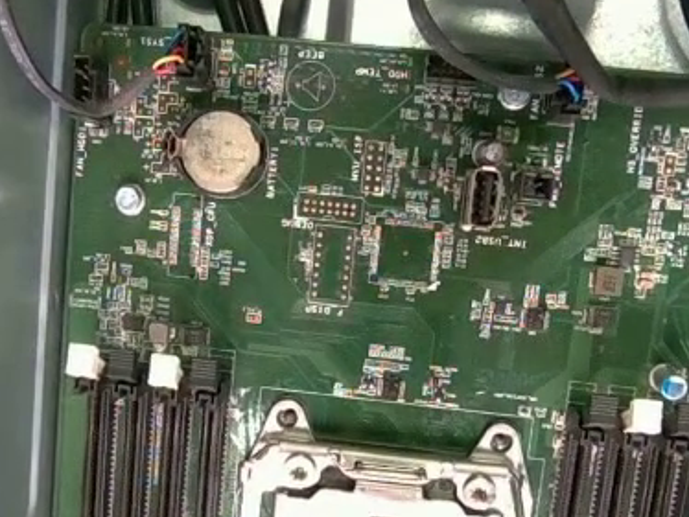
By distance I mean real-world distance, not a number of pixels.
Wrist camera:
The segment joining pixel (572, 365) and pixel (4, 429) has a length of 0.142 metres.
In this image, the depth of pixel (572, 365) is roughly 0.186 metres.
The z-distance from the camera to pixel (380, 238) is 0.187 metres.
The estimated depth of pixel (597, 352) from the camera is 0.185 metres.
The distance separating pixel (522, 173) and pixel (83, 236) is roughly 0.113 metres.
